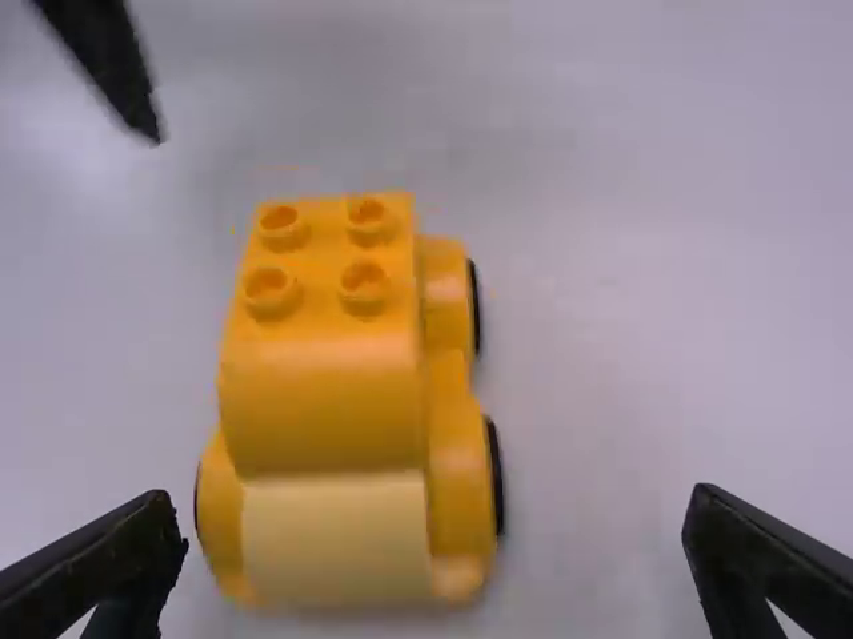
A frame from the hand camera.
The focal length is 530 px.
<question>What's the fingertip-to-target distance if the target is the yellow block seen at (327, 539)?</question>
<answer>0.019m.</answer>
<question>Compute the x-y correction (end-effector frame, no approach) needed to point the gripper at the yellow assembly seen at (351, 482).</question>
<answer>0.014m left / 0.008m up.</answer>
